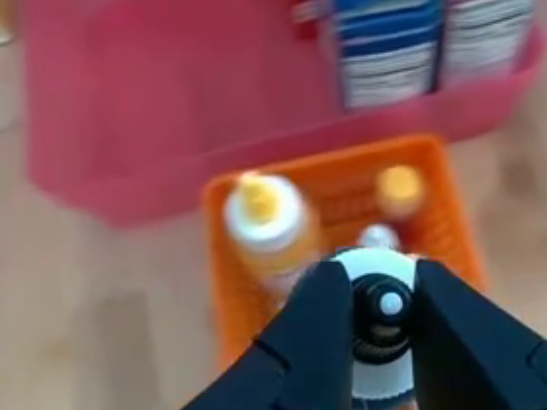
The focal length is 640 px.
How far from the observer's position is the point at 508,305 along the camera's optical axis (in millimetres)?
306

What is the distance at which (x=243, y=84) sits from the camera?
385 mm

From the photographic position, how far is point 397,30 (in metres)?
0.244

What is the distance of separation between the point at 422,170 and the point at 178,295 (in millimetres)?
142

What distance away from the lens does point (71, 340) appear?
341 mm

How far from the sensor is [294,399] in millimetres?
62

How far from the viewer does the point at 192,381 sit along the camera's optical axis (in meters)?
0.321

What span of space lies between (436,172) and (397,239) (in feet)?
0.126

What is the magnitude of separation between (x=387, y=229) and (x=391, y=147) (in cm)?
3.8

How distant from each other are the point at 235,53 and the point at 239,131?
0.183 ft

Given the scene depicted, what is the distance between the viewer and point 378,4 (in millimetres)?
238

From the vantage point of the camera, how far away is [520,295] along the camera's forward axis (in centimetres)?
30.7

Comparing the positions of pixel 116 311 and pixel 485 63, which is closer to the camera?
pixel 485 63

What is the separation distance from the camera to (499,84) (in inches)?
11.37

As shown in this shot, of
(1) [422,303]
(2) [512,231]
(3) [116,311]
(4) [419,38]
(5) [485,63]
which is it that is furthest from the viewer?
(3) [116,311]

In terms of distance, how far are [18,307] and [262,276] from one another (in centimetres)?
15.8

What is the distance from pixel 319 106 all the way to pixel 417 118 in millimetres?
80

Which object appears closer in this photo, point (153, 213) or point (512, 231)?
point (512, 231)

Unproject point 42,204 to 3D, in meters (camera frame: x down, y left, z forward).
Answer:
(-0.001, 0.131, 0.376)

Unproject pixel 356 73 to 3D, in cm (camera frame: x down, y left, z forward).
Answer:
(-5.6, -3.6, 26.7)

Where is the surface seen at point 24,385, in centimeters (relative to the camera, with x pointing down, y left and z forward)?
(9.1, 12.5, 33.6)

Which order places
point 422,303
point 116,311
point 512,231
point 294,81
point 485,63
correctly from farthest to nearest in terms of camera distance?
point 294,81
point 116,311
point 512,231
point 485,63
point 422,303
